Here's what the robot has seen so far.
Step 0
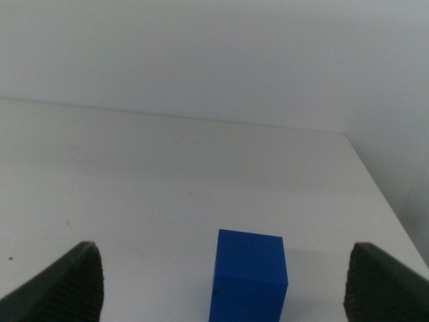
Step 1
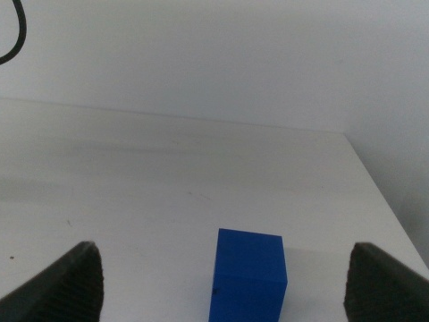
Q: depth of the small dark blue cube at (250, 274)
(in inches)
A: 10.5
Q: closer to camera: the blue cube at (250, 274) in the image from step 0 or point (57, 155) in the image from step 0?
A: blue cube at (250, 274) in the image from step 0
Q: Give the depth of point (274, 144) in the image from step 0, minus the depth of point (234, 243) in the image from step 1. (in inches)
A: 11.9
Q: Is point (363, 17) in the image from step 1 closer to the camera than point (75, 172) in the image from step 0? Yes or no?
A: no
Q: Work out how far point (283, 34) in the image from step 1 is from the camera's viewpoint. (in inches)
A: 23.3
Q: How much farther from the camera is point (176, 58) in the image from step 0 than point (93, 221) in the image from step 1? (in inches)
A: 9.0
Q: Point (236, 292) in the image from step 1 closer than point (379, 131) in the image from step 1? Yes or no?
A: yes
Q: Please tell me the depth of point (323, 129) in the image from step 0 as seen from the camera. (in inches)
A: 25.9
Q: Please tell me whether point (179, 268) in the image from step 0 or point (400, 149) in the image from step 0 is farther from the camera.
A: point (400, 149) in the image from step 0
